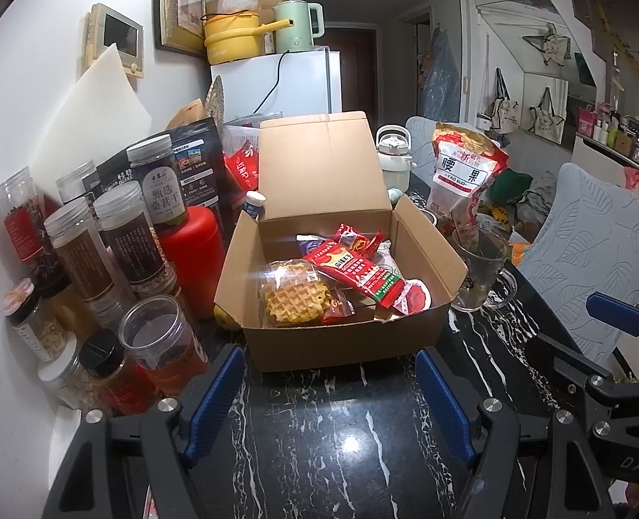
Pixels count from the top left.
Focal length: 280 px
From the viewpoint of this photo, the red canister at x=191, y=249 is 0.33 meters away.
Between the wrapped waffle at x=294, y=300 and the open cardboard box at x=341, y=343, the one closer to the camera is the open cardboard box.
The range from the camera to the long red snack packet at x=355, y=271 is 0.36 meters.
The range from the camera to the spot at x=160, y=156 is 0.27 meters.
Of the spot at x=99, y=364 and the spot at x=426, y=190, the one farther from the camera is the spot at x=426, y=190.
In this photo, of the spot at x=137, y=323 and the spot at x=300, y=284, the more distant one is the spot at x=300, y=284.
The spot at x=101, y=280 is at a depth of 0.24 meters.
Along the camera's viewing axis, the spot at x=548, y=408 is 0.22 meters out.
